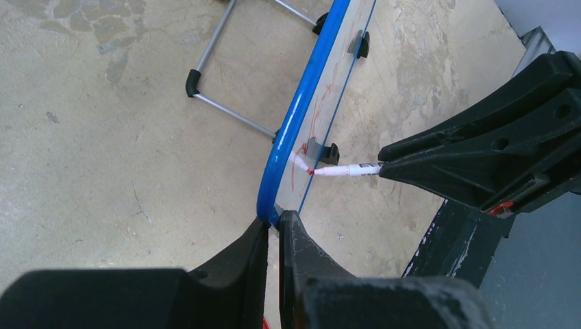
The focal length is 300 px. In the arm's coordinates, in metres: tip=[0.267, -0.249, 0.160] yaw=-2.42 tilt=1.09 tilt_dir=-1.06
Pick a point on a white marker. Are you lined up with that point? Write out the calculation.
White marker: at (362, 169)
Going straight down, the gripper lands at: (229, 221)
Offset right in the picture ~ 0.087 m
Offset up in the picture ~ 0.040 m
Picture right, in the arm's axes = (cos(yaw), sin(yaw)) = (cos(-2.42), sin(-2.42)) = (-0.751, -0.661)
Picture up, in the arm's axes = (-sin(yaw), cos(yaw)) = (0.661, -0.751)
Move = offset right * picture right + offset up * picture up = 0.087 * (-0.751, -0.661) + 0.040 * (0.661, -0.751) = (-0.039, -0.088) m
Goal = tip + move = (0.267, -0.249) + (-0.039, -0.088) = (0.228, -0.337) m
Length of the move = sqrt((-0.039)**2 + (-0.088)**2) = 0.096 m
Lined up (within 0.02 m)? 0.096 >= 0.02, so no
